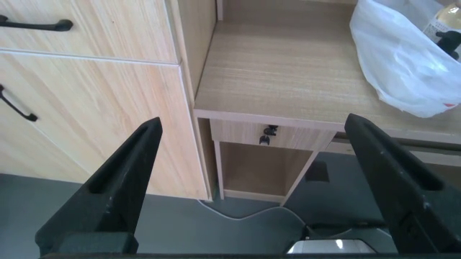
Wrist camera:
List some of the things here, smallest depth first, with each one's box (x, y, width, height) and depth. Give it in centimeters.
light wooden cabinet: [0, 0, 180, 63], 35.7 cm
white plastic bag: [350, 0, 111, 117], 43.5 cm
light wooden cabinet: [0, 53, 207, 146], 53.8 cm
light wooden cabinet: [0, 101, 89, 81], 80.6 cm

